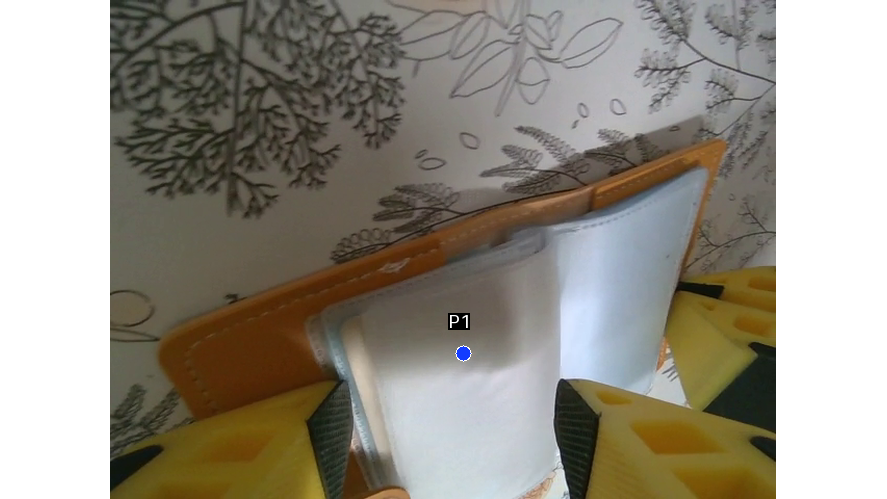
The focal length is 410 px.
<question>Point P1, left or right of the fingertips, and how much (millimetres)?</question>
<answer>2 mm right</answer>
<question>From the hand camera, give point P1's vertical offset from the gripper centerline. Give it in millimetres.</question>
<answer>5 mm up</answer>
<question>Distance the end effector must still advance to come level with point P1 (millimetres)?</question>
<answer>10 mm</answer>
